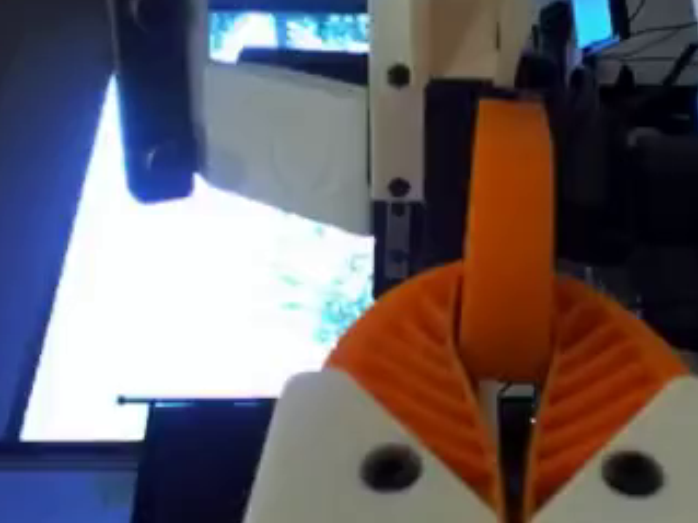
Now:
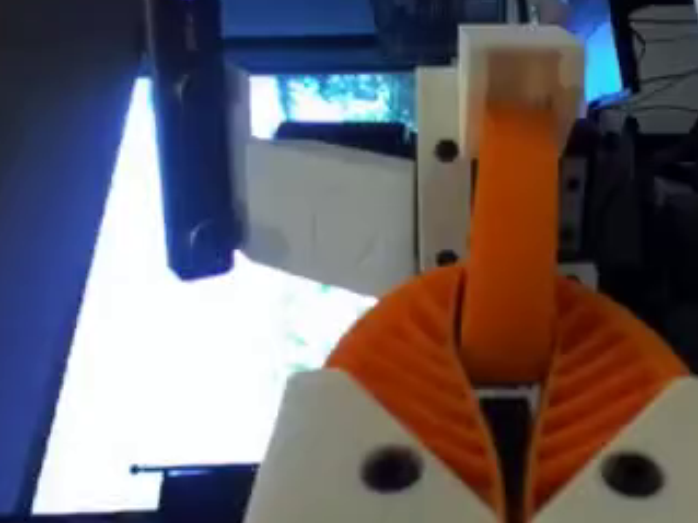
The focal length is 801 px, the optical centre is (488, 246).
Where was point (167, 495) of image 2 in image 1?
[153, 427]
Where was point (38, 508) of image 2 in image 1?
[27, 435]
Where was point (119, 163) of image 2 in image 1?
[108, 93]
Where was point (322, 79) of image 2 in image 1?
[321, 20]
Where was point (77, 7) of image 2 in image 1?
out of view
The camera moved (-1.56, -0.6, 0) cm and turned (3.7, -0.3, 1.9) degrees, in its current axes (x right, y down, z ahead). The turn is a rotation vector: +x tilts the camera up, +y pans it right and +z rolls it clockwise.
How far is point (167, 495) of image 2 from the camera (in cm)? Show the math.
In image 1: (153, 427)
Lens distortion: small
Corrected for the turn = (153, 427) rotated by (-3.7, 0.3, -1.9) degrees = (159, 493)
Shift in x = 159 - 167 = -8 px, too small to triangulate
Estimated depth: about 188.1 cm
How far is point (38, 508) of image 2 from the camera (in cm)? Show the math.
In image 1: (27, 435)
Lens distortion: small
Corrected for the turn = (27, 435) rotated by (-3.7, 0.3, -1.9) degrees = (32, 505)
Shift in x = 32 - 38 = -6 px, too small to triangulate
Estimated depth: about 224.1 cm
